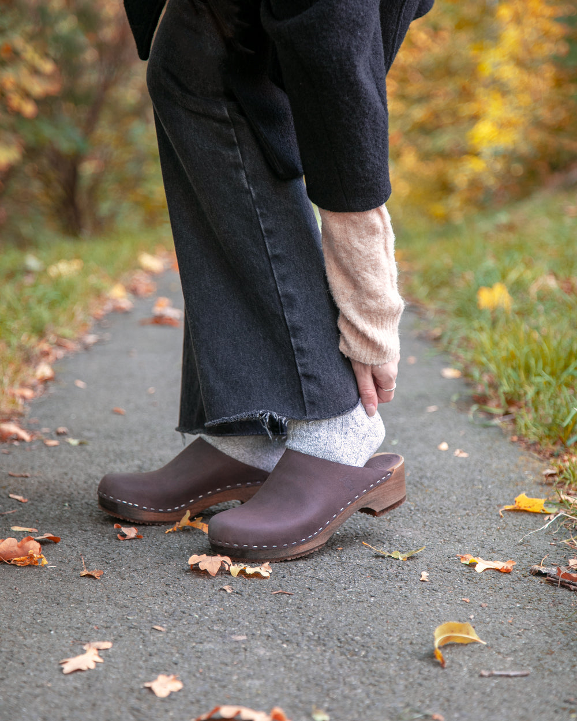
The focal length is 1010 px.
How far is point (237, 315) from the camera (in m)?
1.256
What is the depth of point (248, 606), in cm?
111.8
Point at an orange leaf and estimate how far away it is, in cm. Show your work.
Position in the image: (487, 564)
Edge pixels: (456, 556), (512, 567)
Apparent size = sqrt((512 - 456)^2 + (567 - 556)^2) = 57 px
True size: about 6.8 cm
Depth = focal length * true size / apparent size = 1010 * 6.8 / 57 = 120.5 cm
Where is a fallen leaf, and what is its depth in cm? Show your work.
Position in the image: (396, 553)
Edge pixels: (363, 544), (423, 550)
Apparent size = sqrt((423 - 363)^2 + (550 - 544)^2) = 60 px
True size: about 7.3 cm
Depth = focal length * true size / apparent size = 1010 * 7.3 / 60 = 122.9 cm
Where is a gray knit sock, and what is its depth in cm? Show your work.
Position in the image: (338, 437)
Edge pixels: (286, 439), (383, 435)
Apparent size = sqrt((383 - 286)^2 + (439 - 435)^2) = 97 px
True size: about 12.3 cm
Depth = focal length * true size / apparent size = 1010 * 12.3 / 97 = 128.1 cm
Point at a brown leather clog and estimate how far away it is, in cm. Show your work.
Position in the image: (305, 506)
Edge pixels: (210, 542), (403, 467)
Apparent size = sqrt((403 - 210)^2 + (542 - 467)^2) = 207 px
True size: about 25.4 cm
Depth = focal length * true size / apparent size = 1010 * 25.4 / 207 = 123.9 cm
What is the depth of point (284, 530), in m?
1.208
